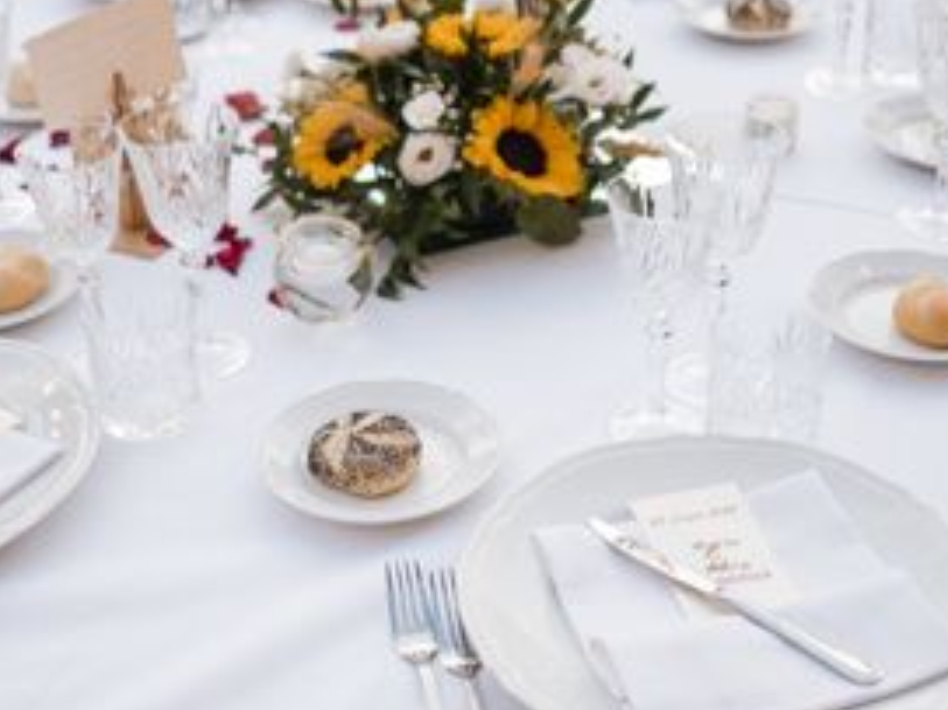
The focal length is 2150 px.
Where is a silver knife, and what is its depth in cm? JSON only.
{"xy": [739, 606], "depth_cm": 125.4}
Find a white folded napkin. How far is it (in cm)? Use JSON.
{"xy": [729, 645], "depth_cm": 122.3}
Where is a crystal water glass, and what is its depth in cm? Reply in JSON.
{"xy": [190, 197], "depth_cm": 151.0}
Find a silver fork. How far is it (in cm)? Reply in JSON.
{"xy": [470, 690], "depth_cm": 122.7}
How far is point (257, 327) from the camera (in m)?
1.593
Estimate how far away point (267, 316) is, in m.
1.609
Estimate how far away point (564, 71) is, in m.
1.615
